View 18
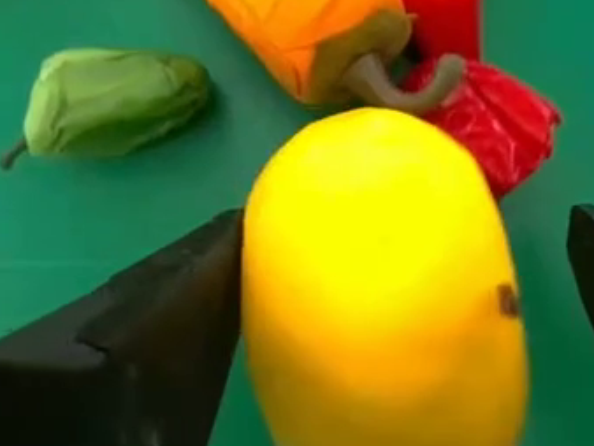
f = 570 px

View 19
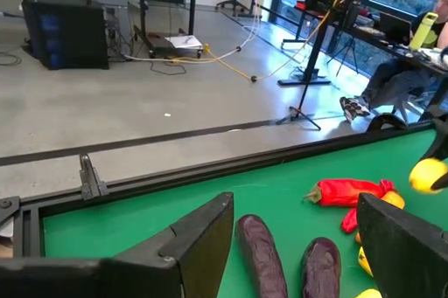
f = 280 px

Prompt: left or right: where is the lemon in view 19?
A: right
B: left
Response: A

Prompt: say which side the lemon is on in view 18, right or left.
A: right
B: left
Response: A

